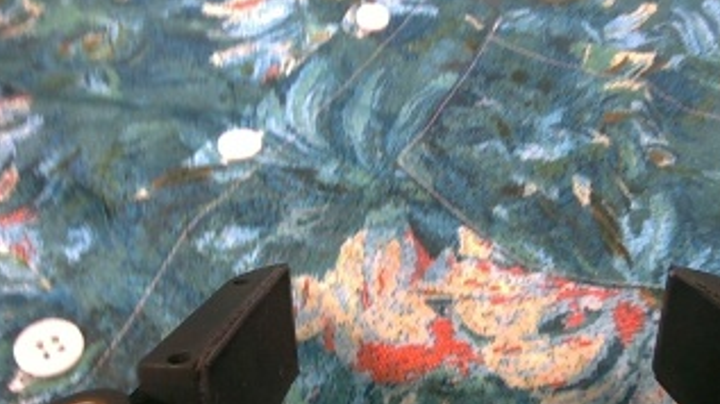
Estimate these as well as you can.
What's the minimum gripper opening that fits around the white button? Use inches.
0.7
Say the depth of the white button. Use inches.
4.8
